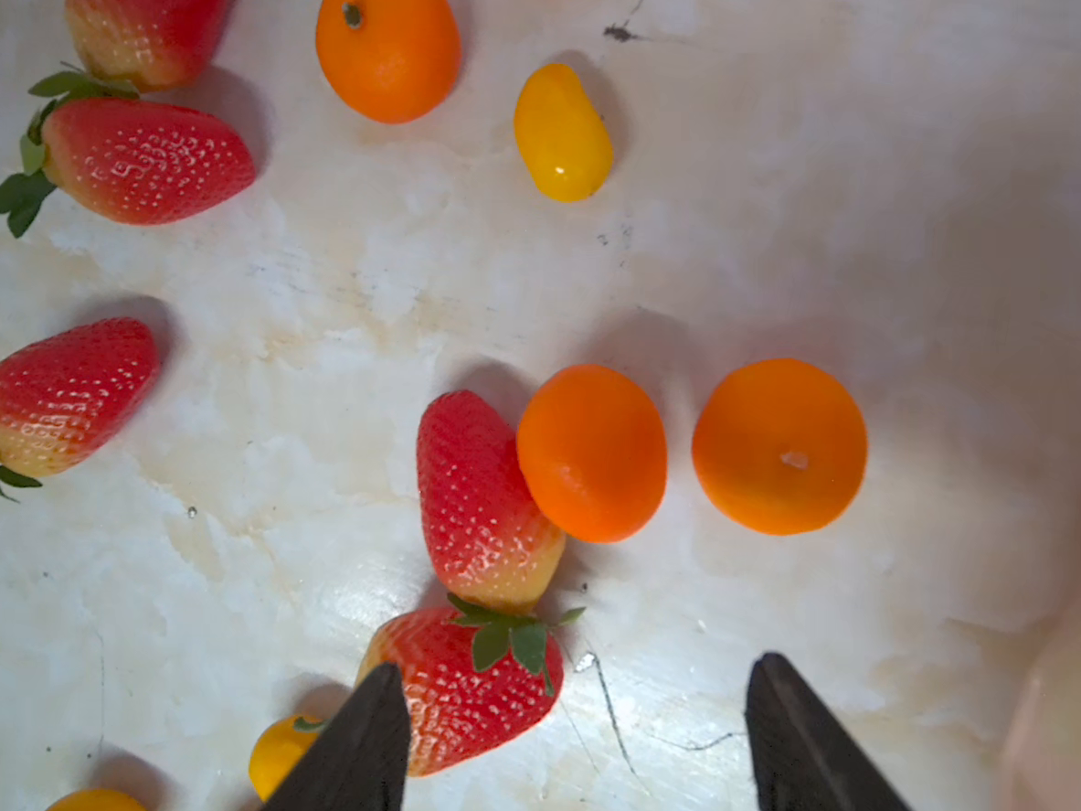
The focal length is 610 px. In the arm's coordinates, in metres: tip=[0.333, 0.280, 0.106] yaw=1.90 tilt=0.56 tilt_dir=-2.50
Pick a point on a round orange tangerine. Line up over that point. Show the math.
Round orange tangerine: at (780, 438)
Spot straight below the gripper: (642, 550)
Offset right in the picture ~ 0.038 m
Offset up in the picture ~ 0.035 m
Picture right, in the arm's axes = (cos(yaw), sin(yaw)) = (cos(1.90), sin(1.90)) = (-0.323, 0.946)
Picture up, in the arm's axes = (-sin(yaw), cos(yaw)) = (-0.946, -0.323)
Move = offset right * picture right + offset up * picture up = 0.038 * (-0.323, 0.946) + 0.035 * (-0.946, -0.323) = (-0.045, 0.025) m
New position = tip + move = (0.333, 0.280) + (-0.045, 0.025) = (0.288, 0.305) m
Distance to move = sqrt((-0.045)**2 + 0.025**2) = 0.051 m
Lined up before the move (within 0.02 m)? 0.051 >= 0.02, so no
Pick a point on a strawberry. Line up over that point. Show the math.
Strawberry: at (56, 396)
Spot straight below the gripper: (642, 550)
Offset right in the picture ~ -0.182 m
Offset up in the picture ~ 0.042 m
Picture right, in the arm's axes = (cos(yaw), sin(yaw)) = (cos(1.90), sin(1.90)) = (-0.323, 0.946)
Picture up, in the arm's axes = (-sin(yaw), cos(yaw)) = (-0.946, -0.323)
Move = offset right * picture right + offset up * picture up = -0.182 * (-0.323, 0.946) + 0.042 * (-0.946, -0.323) = (0.019, -0.186) m
New position = tip + move = (0.333, 0.280) + (0.019, -0.186) = (0.352, 0.094) m
Distance to move = sqrt(0.019**2 + (-0.186)**2) = 0.187 m
Lined up before the move (within 0.02 m)? 0.187 >= 0.02, so no
